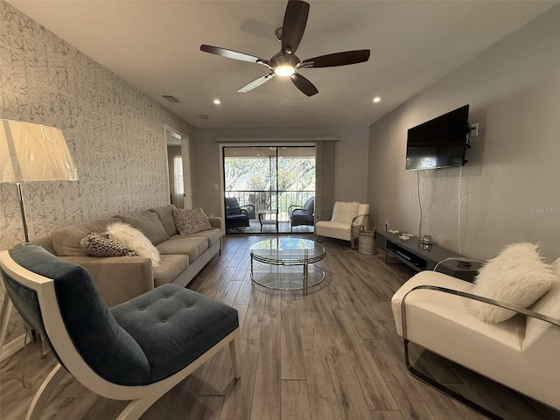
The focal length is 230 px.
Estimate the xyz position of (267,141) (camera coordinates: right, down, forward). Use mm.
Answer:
(-277, -1501, 5008)

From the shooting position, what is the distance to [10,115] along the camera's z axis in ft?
5.25

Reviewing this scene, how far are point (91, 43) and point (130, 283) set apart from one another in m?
2.14

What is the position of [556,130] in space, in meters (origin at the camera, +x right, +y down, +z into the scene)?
(1.98, -0.57, 1.64)

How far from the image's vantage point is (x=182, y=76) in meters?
2.68

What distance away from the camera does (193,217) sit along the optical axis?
3.53 metres

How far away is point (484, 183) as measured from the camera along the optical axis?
223cm

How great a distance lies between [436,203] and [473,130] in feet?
2.98

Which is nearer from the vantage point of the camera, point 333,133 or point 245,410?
point 245,410

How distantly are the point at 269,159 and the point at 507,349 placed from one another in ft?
16.3

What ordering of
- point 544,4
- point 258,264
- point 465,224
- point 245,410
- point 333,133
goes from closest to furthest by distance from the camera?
point 245,410
point 544,4
point 465,224
point 258,264
point 333,133

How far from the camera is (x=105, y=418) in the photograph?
1.18m

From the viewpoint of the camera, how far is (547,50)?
5.59 feet

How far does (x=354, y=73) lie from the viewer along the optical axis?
2598 mm

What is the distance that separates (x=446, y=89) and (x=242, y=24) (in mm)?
2424

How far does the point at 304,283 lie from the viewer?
8.16 feet

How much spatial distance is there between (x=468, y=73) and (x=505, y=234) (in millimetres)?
1673

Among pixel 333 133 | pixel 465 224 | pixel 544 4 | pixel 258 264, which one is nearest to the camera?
pixel 544 4

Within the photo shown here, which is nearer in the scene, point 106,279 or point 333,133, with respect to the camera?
point 106,279

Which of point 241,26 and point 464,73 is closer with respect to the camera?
point 241,26

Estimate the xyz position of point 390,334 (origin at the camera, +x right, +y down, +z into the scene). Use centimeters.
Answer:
(88, 100, 183)

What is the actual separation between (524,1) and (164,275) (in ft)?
11.0

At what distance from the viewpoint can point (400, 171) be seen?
148 inches
